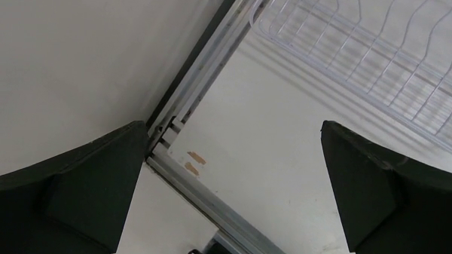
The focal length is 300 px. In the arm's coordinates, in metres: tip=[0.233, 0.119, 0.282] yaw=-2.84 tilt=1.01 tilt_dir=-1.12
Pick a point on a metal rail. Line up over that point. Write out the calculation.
Metal rail: pixel (225, 226)
Spot straight below the gripper: (283, 125)
Gap right in the picture ≈ -0.087 m
Gap up in the picture ≈ -0.145 m
Picture right, in the arm's axes = (cos(yaw), sin(yaw)) = (cos(-2.84), sin(-2.84)) = (-0.955, -0.297)
Picture up, in the arm's axes = (-sin(yaw), cos(yaw)) = (0.297, -0.955)
Move = gap right * picture right + gap up * picture up = -0.087 * (-0.955, -0.297) + (-0.145) * (0.297, -0.955) = (0.040, 0.164) m
New position = tip + move = (0.233, 0.119) + (0.040, 0.164) = (0.273, 0.283) m
Length of the move = sqrt(0.040^2 + 0.164^2) = 0.169 m
Lined up before moving (within 0.02 m)? 0.169 >= 0.02, so no
